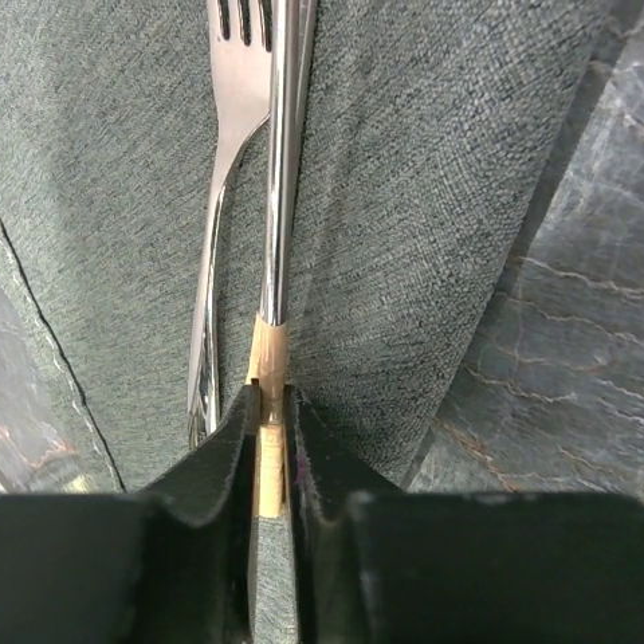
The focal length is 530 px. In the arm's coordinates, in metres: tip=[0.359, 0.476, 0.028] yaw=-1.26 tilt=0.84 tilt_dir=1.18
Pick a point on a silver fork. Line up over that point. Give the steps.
Silver fork: pixel (239, 36)
Where the gripper would land: (273, 396)
Error right in the picture ~ -0.011 m
Error up in the picture ~ 0.092 m
Picture right, in the arm's axes = (cos(yaw), sin(yaw)) = (cos(-1.26), sin(-1.26)) = (0.306, -0.952)
Picture up, in the arm's axes = (-sin(yaw), cos(yaw)) = (0.952, 0.306)
Move = error right * picture right + error up * picture up = -0.011 * (0.306, -0.952) + 0.092 * (0.952, 0.306) = (0.084, 0.039) m
Target = tip + move = (0.359, 0.476) + (0.084, 0.039) = (0.443, 0.515) m
Distance to move = sqrt(0.084**2 + 0.039**2) = 0.093 m
Lined up before the move (within 0.02 m)? 0.093 >= 0.02, so no
